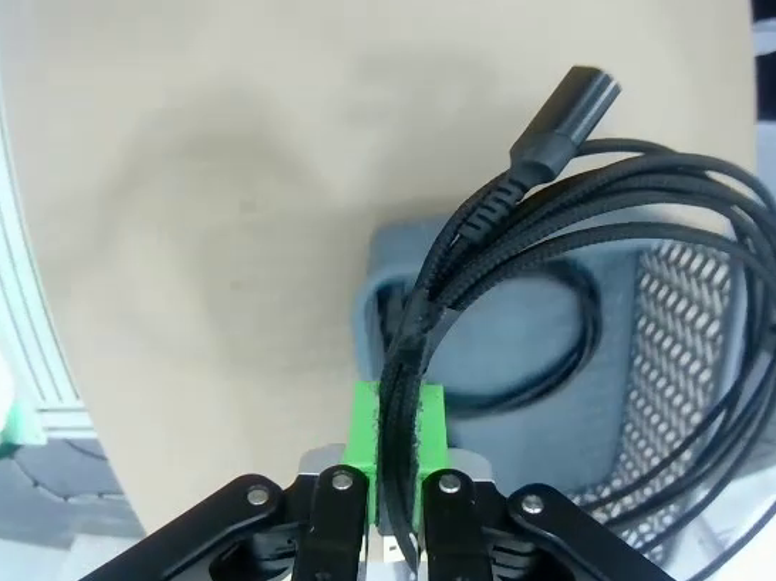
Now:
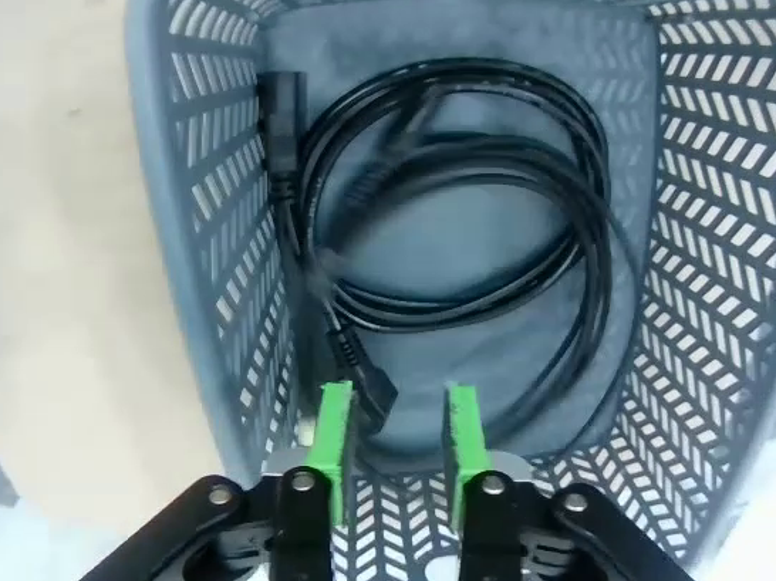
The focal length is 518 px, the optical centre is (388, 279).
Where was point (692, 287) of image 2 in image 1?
[660, 383]
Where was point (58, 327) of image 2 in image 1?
[215, 424]
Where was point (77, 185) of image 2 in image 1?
[238, 331]
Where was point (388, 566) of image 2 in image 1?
hidden
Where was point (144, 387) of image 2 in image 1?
[281, 462]
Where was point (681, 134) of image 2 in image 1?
[653, 282]
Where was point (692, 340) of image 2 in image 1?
[660, 416]
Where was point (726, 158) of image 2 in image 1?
[679, 306]
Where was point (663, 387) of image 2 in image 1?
[644, 445]
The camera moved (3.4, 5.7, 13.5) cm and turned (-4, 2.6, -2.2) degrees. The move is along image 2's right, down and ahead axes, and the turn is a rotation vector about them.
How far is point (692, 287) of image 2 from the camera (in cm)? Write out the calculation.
Same point in image 1: (660, 383)
Lens distortion: too large to triangulate
Estimated depth ≈ 23.0 cm
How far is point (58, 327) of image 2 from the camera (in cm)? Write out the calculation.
Same point in image 1: (215, 424)
Lens distortion: too large to triangulate
Estimated depth ≈ 26.8 cm
